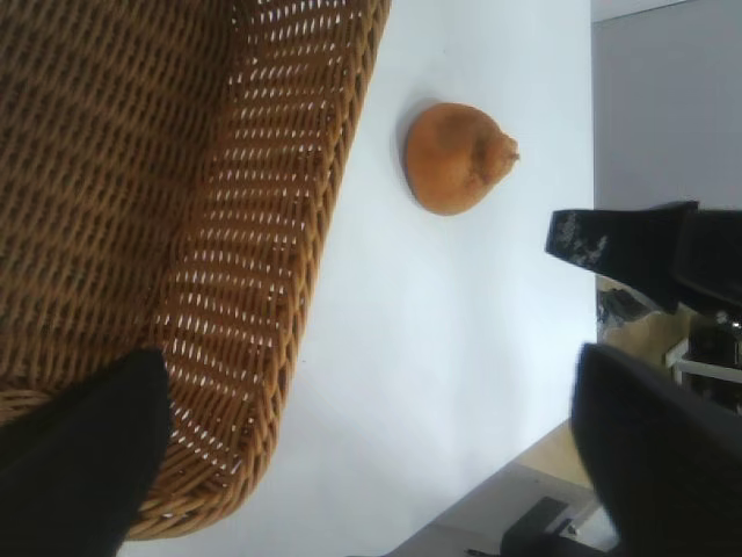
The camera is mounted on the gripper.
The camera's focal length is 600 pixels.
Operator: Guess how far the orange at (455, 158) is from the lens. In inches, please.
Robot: 17.2 inches
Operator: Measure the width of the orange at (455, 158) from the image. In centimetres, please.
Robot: 8.3 centimetres
